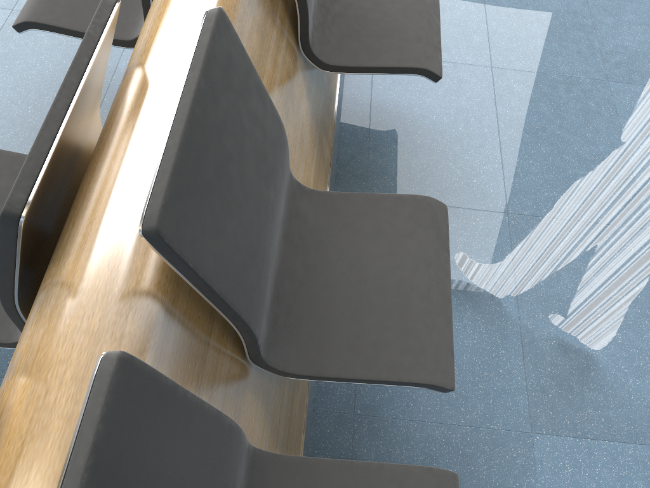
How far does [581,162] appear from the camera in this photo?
6.84 ft

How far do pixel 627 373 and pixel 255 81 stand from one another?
1.36 metres

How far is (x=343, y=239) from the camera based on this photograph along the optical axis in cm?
137

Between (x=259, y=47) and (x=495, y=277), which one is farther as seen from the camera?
(x=495, y=277)

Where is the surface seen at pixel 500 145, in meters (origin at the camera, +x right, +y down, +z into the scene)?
(0.65, -0.37, 2.10)

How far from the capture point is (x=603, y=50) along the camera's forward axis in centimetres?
244

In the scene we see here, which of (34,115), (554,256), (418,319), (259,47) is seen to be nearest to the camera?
(418,319)

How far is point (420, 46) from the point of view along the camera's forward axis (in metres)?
1.73

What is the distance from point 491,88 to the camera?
2.26 metres

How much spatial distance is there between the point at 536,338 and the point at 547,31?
4.89ft

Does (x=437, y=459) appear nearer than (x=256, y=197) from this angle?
No

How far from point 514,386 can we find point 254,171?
1022 mm

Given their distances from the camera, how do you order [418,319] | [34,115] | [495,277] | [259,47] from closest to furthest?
1. [418,319]
2. [259,47]
3. [495,277]
4. [34,115]

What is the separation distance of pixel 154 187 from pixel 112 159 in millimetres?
201

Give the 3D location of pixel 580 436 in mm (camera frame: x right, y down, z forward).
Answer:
(704, 529, 1551)

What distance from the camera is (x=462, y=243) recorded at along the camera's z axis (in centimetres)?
186

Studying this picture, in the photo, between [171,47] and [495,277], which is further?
[495,277]

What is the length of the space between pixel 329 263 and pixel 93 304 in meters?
0.63

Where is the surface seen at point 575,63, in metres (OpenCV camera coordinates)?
(1.06, -0.76, 2.38)

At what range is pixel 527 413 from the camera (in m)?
1.57

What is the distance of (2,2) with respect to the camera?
7.55ft

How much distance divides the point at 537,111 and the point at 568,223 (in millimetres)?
984

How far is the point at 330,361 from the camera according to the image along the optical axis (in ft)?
3.95
